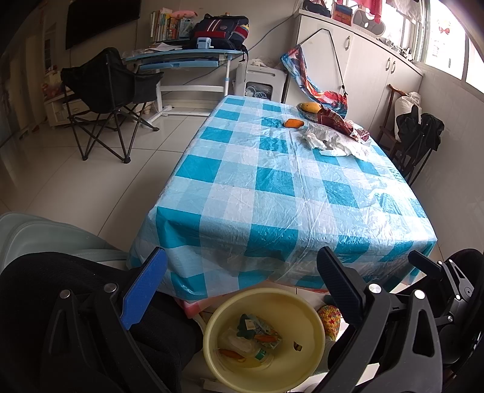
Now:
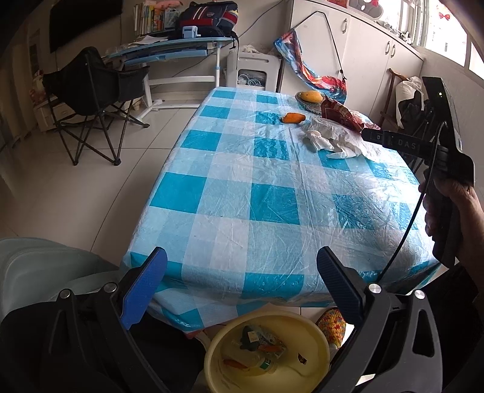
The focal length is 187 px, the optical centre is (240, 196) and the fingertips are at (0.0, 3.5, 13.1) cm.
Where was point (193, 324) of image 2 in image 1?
[197, 292]
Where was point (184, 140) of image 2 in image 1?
[202, 133]
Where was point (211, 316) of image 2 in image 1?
[214, 284]
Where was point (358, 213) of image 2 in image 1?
[345, 195]
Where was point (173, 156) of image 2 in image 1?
[193, 144]
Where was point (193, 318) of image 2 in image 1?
[198, 284]
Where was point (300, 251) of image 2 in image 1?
[295, 213]
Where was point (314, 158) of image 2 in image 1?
[309, 154]
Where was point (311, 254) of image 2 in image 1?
[303, 216]
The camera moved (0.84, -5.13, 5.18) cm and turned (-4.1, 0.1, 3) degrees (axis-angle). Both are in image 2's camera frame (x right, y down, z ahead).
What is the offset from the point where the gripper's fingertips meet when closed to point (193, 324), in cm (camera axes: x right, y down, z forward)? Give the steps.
Same point in image 1: (197, 292)
Lens distortion: too large to triangulate
Estimated depth ≈ 21.6 cm
Right of the camera ≈ -6.8 cm
Down from the camera ≈ 18.5 cm
From the fingertips = (right, down, depth) - fingertips = (-6.8, 18.5, 21.6) - (0.0, 3.5, 13.1) = (-6.8, 15.0, 8.5) cm
Is that point where the fingertips would close? no
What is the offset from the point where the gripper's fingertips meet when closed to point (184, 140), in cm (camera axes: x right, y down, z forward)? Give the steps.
Same point in image 1: (202, 133)
Lens distortion: small
Corrected for the turn = (202, 133) rotated by (4.1, -0.1, -3) degrees = (197, 120)
Parallax in y = 120 - 140 = -20 px
Pixels from centre = 120 - 196 = -76 px
Depth = (focal length * move down - pixels from centre * move ahead) / parallax = (187 * (-5.13) - (-76) * 5.18) / (-20) = (-959.31 - (-393.68)) / (-20) = -565.63 / (-20) = 28.3 cm
Right of the camera ≈ -9.1 cm
Down from the camera ≈ -9.1 cm
From the fingertips = (right, down, depth) - fingertips = (-9.1, -9.1, 28.3) - (0.0, 3.5, 13.1) = (-9.1, -12.6, 15.2) cm
Is that point where the fingertips would close? no
